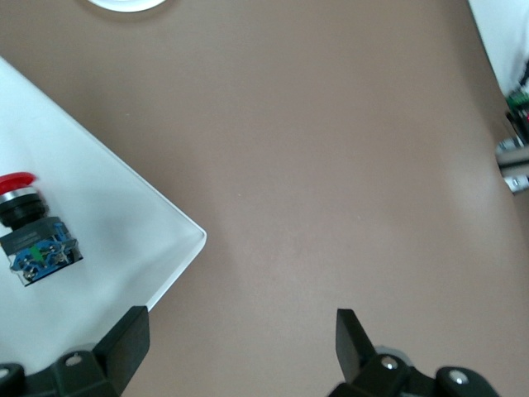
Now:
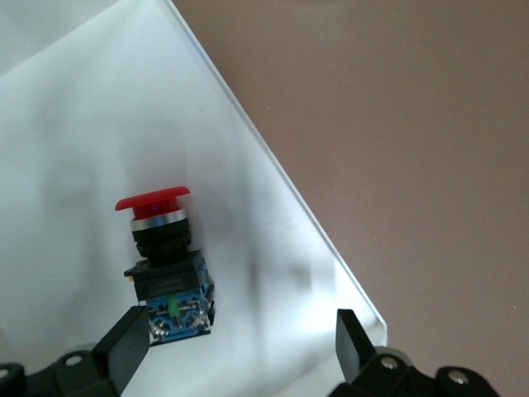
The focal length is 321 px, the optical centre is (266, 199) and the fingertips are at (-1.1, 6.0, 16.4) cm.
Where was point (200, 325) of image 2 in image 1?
[60, 262]
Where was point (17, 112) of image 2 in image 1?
out of view
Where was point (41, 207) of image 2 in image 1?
out of view
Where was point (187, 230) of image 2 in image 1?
[36, 200]
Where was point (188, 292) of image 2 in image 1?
[44, 240]
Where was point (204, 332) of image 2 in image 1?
[64, 265]
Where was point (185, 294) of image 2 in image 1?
[43, 243]
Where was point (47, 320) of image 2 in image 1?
out of view
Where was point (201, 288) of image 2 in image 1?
[54, 236]
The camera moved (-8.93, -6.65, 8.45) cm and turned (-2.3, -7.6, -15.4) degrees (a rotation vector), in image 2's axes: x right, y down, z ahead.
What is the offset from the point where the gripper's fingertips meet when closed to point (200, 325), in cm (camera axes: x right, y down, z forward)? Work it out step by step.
In image 1: (60, 262)
Lens distortion: small
Without the rotation = (60, 262) rotated by (2.3, 7.6, 15.4) degrees = (109, 198)
Parallax in y = 198 − 325 = -127 px
Pixels from centre = 198 − 199 = -1 px
Depth = (focal length × move down − pixels from centre × move ahead) ÷ parallax = (321 × (-6.65) − (-1) × 8.45) ÷ (-127) = (-2134.65 − (-8.45)) ÷ (-127) = -2126.2 ÷ (-127) = 16.7 cm
Right of the camera = (x − centre x) × depth ÷ focal length = (200 − 266) × 16.7 ÷ 321 = -3.4 cm
Down from the camera = (y − centre y) × depth ÷ focal length = (325 − 199) × 16.7 ÷ 321 = 6.6 cm
From the fingertips = (right, down, depth) − fingertips = (-3.4, 6.6, 16.7) − (-1.1, 6.0, 16.4) = (-2.3, 0.6, 0.3) cm
Between the fingers? maybe
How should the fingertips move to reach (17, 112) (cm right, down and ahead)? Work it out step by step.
In image 1: out of view, so can't triangulate
Depth by eye ≈ 18.9 cm
Right of the camera ≈ -14.8 cm
Down from the camera ≈ -5.2 cm
From the fingertips = (right, down, depth) − fingertips = (-14.8, -5.2, 18.9) − (-1.1, 6.0, 16.4) = (-13.7, -11.2, 2.5) cm
Between the fingers? no
